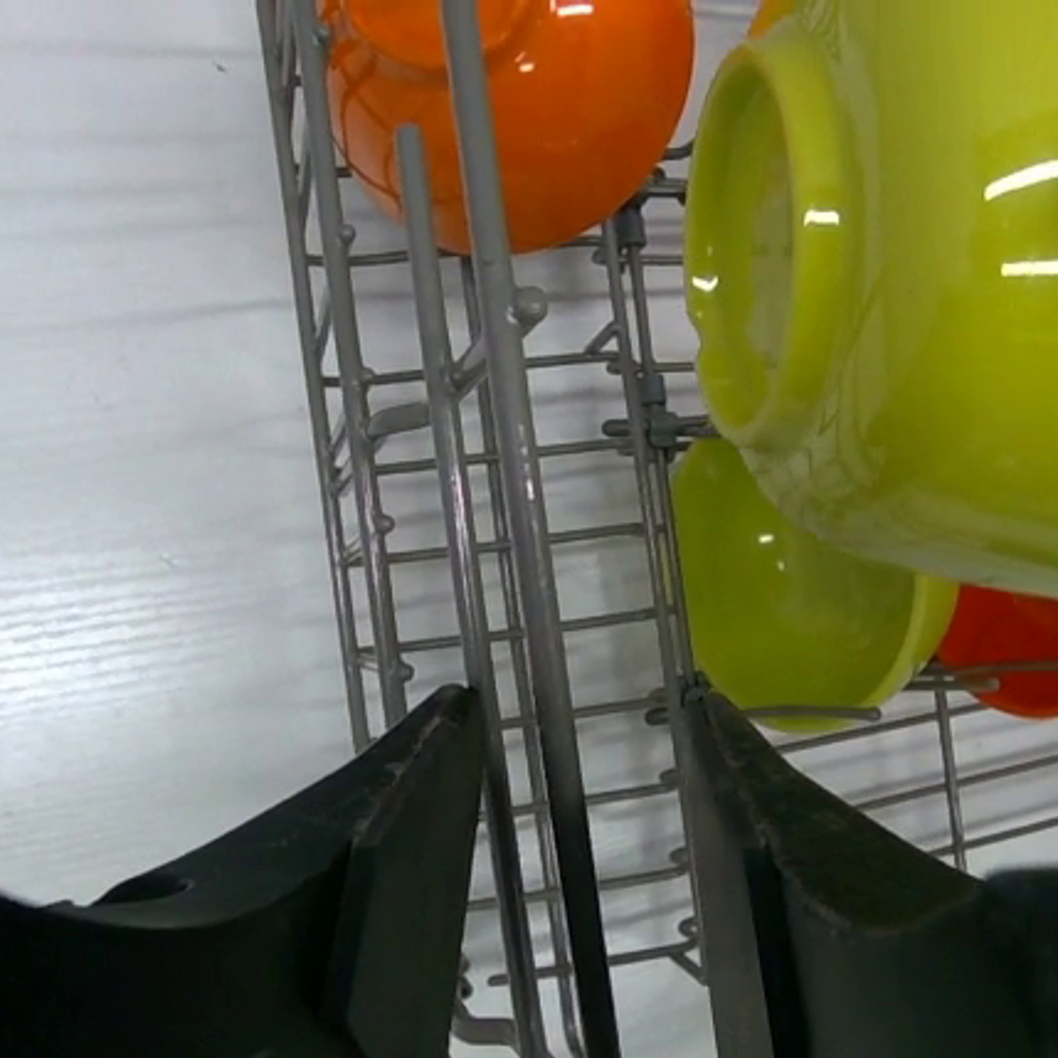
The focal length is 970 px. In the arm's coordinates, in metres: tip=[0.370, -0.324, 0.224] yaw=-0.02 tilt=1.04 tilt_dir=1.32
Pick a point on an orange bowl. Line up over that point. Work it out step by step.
Orange bowl: pixel (521, 102)
Where the gripper would land: (399, 709)
Error right in the picture ~ 0.012 m
Error up in the picture ~ 0.158 m
Picture right, in the arm's axes = (cos(yaw), sin(yaw)) = (cos(-0.02), sin(-0.02)) = (1.000, -0.020)
Picture up, in the arm's axes = (-sin(yaw), cos(yaw)) = (0.020, 1.000)
Move = error right * picture right + error up * picture up = 0.012 * (1.000, -0.020) + 0.158 * (0.020, 1.000) = (0.015, 0.158) m
Target = tip + move = (0.370, -0.324) + (0.015, 0.158) = (0.385, -0.166) m
Length of the move = sqrt(0.015**2 + 0.158**2) = 0.159 m
Lined up already (within 0.02 m)? 0.159 >= 0.02, so no
